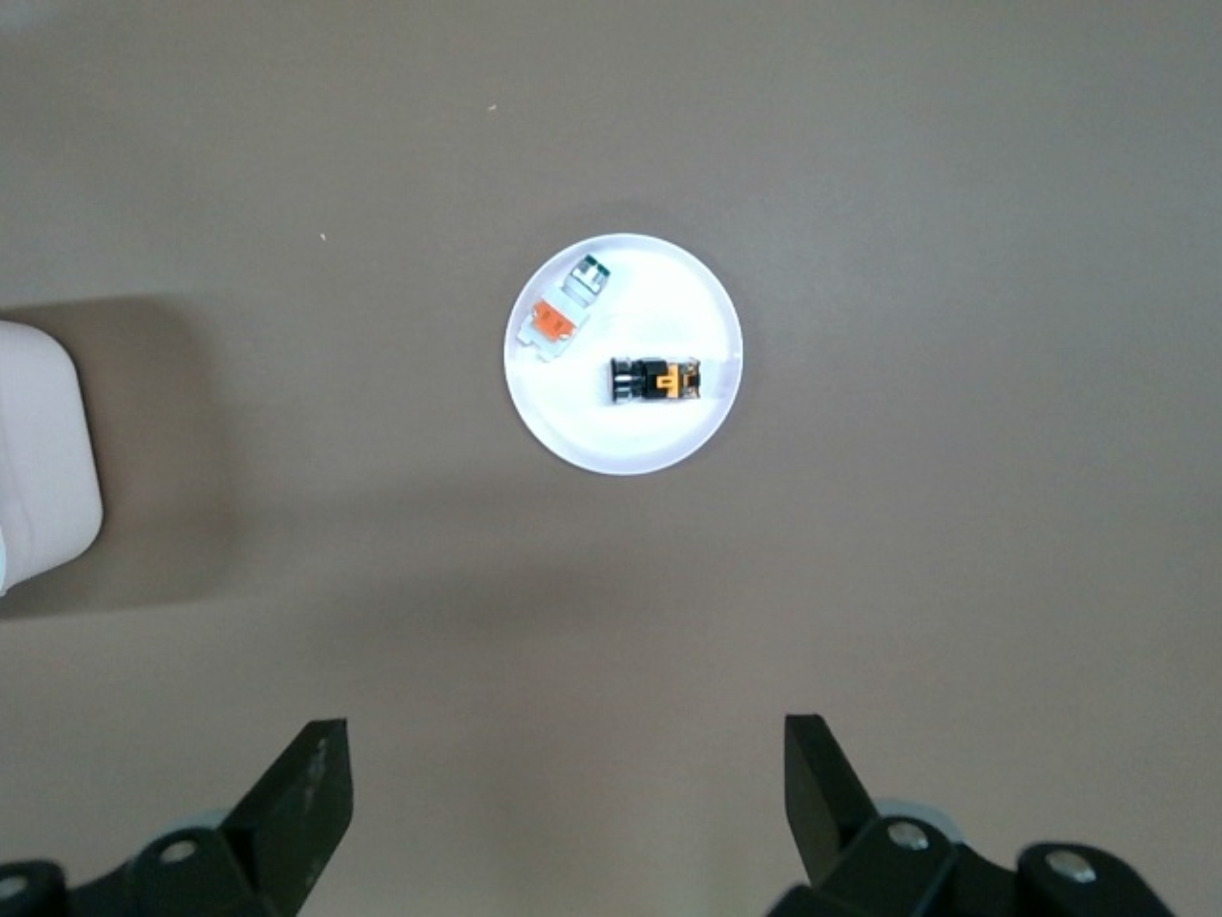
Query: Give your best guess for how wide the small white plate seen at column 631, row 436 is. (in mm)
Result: 186
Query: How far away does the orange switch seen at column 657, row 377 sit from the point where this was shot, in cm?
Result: 55.3
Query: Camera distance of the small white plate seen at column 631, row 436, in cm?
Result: 59.5
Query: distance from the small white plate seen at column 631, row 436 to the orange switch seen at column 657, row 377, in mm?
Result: 63
